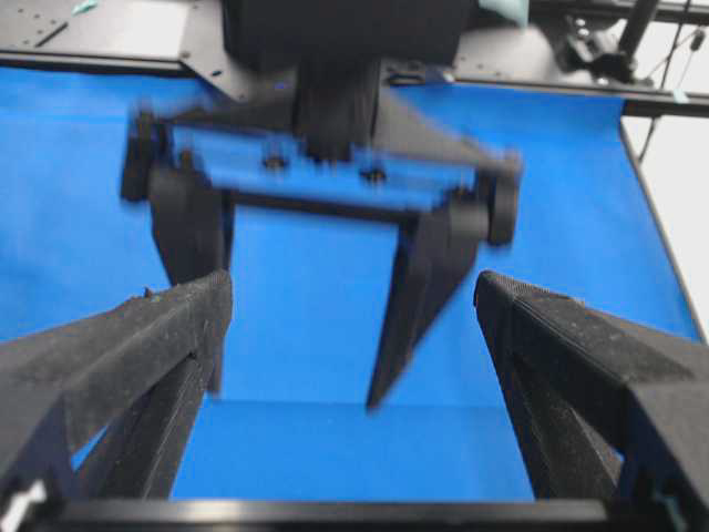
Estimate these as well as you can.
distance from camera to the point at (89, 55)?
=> Looks like 0.632 meters.
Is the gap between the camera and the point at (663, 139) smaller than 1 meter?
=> yes
